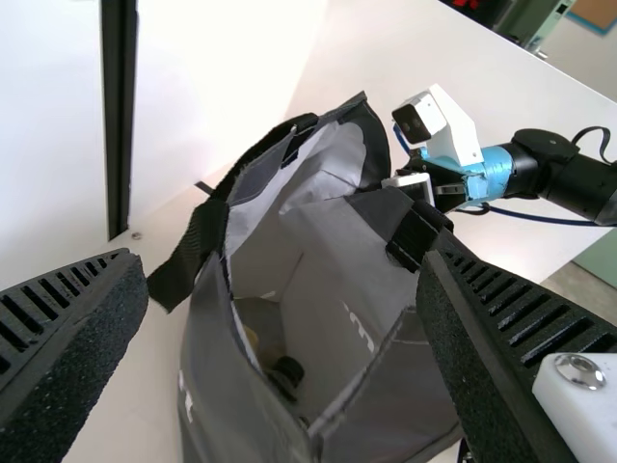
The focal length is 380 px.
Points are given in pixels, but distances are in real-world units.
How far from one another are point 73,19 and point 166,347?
0.381m

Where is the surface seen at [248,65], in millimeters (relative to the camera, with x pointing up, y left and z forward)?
(270, 101, 629)

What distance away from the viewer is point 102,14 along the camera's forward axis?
1.136 ft

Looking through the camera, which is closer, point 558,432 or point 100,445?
point 558,432

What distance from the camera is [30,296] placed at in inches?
3.38

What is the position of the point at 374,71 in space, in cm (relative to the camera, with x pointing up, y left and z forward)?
(31.4, -13.4, 76.4)

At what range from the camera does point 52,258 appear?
18.88 inches

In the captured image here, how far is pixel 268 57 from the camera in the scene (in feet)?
2.209

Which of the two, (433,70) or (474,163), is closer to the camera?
(474,163)

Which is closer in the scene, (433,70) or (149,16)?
(149,16)

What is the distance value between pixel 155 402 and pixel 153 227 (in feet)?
0.901

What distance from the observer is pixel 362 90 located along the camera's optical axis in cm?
79.5

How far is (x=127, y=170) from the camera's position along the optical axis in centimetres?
50.6

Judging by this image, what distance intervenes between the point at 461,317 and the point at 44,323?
92mm

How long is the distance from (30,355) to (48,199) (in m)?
0.421

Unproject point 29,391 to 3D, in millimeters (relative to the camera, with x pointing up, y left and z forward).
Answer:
(-29, 49, 65)

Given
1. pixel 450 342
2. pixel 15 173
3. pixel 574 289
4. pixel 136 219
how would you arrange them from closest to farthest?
pixel 450 342
pixel 15 173
pixel 136 219
pixel 574 289

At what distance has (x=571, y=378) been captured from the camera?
0.061 meters

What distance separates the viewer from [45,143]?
0.373 meters

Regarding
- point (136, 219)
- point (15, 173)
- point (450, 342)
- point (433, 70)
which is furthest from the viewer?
point (433, 70)

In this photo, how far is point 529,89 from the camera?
2.151ft

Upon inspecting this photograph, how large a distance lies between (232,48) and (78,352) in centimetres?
56.7

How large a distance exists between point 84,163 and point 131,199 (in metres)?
0.128
